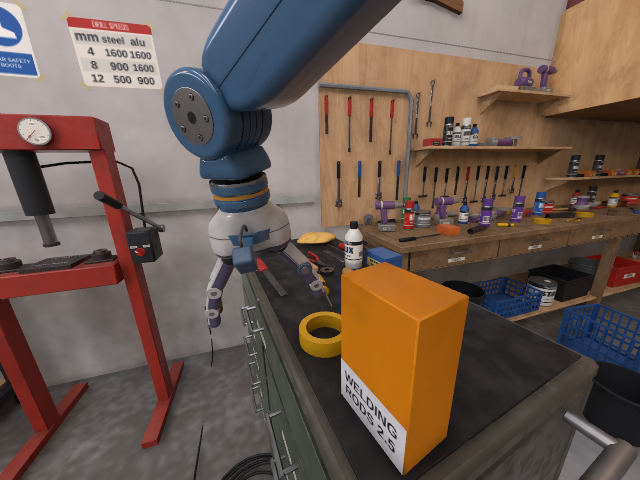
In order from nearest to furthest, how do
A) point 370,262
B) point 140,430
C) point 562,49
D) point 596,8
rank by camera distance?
point 370,262 < point 140,430 < point 596,8 < point 562,49

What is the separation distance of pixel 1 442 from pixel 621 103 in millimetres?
4501

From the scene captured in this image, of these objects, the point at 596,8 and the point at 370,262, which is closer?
the point at 370,262

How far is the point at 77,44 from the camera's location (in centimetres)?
117.7

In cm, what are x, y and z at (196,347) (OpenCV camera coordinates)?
(-93.5, 81.4, 176.3)

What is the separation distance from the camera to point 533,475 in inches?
15.48

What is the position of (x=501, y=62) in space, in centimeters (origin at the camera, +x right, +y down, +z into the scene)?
(147.5, -144.3, 189.2)

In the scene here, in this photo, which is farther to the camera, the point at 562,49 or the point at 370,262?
the point at 562,49

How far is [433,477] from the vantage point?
261 mm

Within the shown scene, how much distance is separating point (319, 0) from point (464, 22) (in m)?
2.44

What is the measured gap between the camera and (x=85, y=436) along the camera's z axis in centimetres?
122.8

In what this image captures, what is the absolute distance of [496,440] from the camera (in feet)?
0.97

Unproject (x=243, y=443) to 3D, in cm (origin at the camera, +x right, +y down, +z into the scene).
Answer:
(-38.6, 102.7, 117.5)

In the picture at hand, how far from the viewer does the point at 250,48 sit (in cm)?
15.3

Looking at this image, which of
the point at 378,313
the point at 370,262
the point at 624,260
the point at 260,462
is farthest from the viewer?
the point at 624,260

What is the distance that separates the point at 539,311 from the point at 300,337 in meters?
2.36

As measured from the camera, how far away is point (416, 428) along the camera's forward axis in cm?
24.8

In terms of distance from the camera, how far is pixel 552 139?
7.437 ft

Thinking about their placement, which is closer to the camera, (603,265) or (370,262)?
(370,262)

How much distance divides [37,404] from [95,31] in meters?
1.92

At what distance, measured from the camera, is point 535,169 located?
7.551 ft

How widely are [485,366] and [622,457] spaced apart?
173 millimetres

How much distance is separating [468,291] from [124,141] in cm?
257.7
